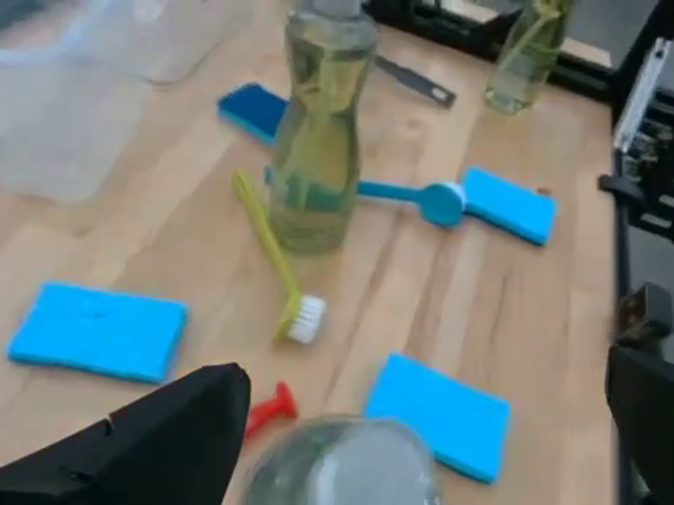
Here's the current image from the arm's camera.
1. vertical offset, wrist-cam image, gripper line to the bottle at (330, 31)
Answer in m. Just the number. Count down as positive.
-0.096
2. What is the up/down distance the TCP must travel in the tool frame to align with the red brush at (278, 407)? Answer in m. Just the number. Count down as positive.
0.143
3. Is the gripper currently to the right of the red brush at (278, 407), so that it must move left? (Y/N)
Y
4. Quick sanity check: is the blue sponge at (94, 330) closer than 0.68 meters to the end effector tips? (Y/N)
Y
